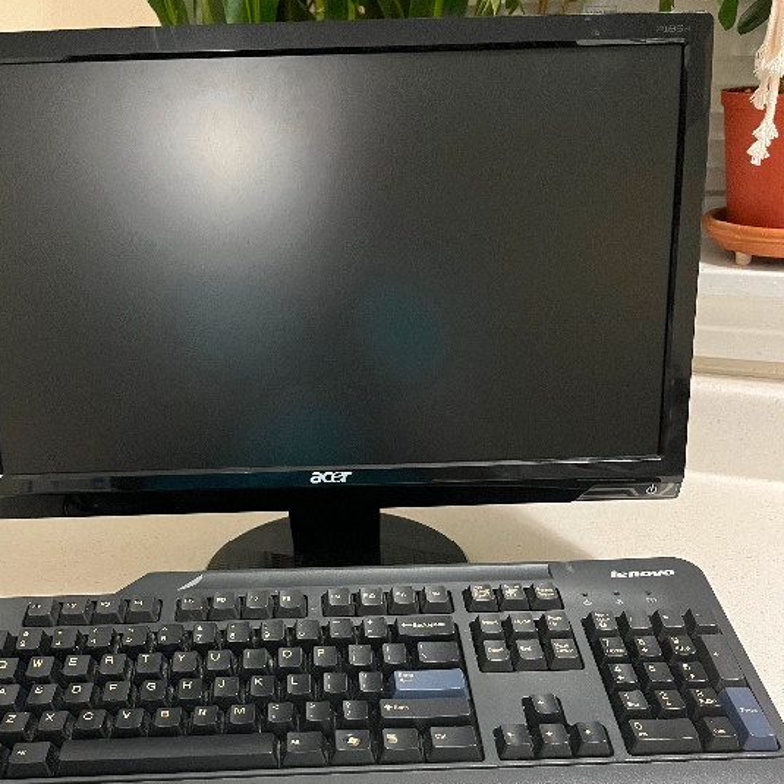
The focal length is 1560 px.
<question>How long do you think the black keyboard key at (x=166, y=755) is?
A: 0.113 m
B: 0.059 m</question>
<answer>A</answer>
<question>how big is the shift key at (x=424, y=712) lengthwise
A: 0.047 m
B: 0.075 m</question>
<answer>A</answer>
